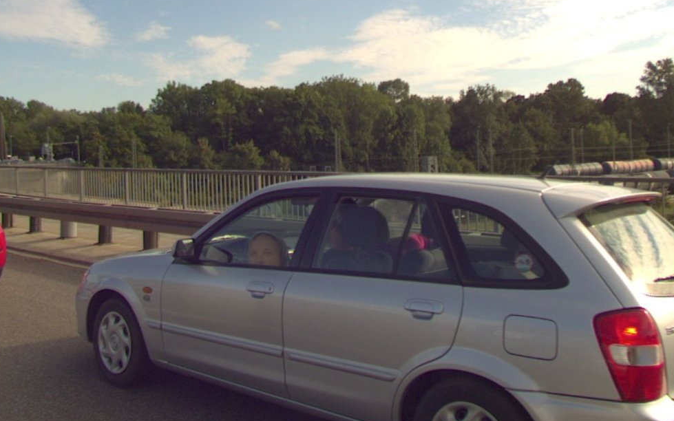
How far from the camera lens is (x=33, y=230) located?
41.4 ft

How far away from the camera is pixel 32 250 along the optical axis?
1103cm

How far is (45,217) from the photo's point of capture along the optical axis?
11522 mm

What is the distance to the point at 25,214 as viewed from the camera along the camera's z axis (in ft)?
39.2

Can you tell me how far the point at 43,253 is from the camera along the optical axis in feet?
35.2
